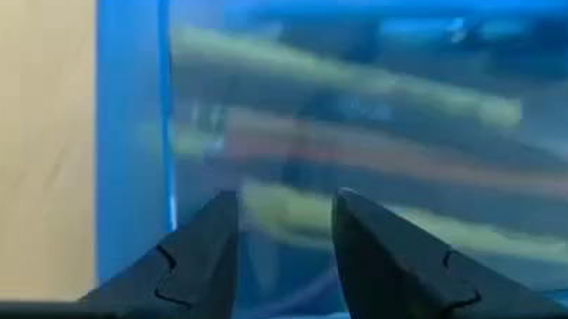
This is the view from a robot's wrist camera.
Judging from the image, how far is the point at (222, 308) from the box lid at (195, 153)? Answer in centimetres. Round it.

10 centimetres

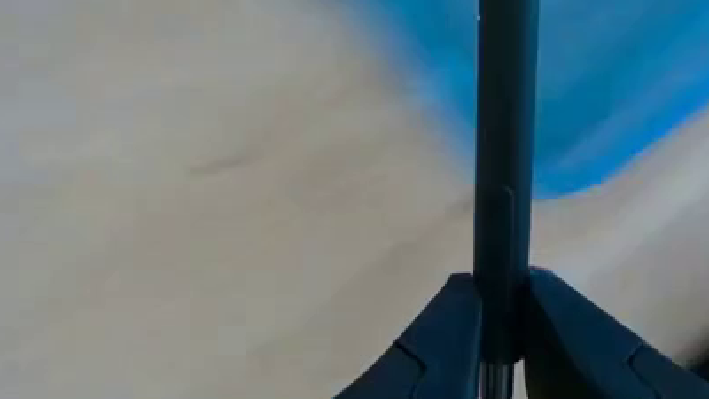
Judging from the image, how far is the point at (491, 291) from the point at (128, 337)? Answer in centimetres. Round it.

12 centimetres

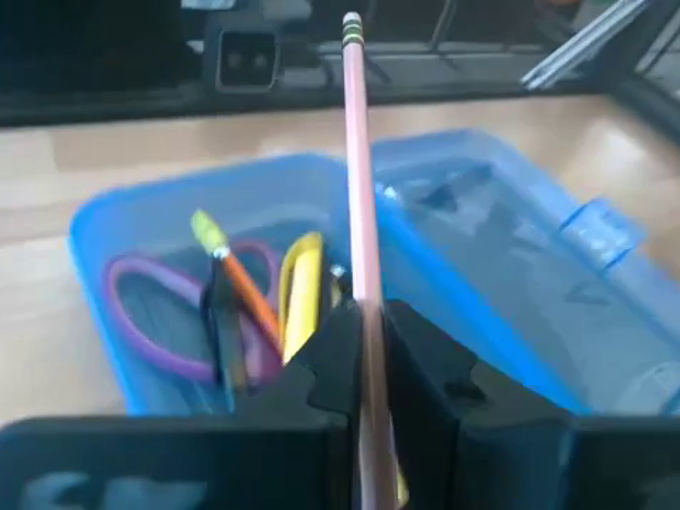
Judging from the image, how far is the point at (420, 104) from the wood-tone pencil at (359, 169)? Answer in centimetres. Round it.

31 centimetres

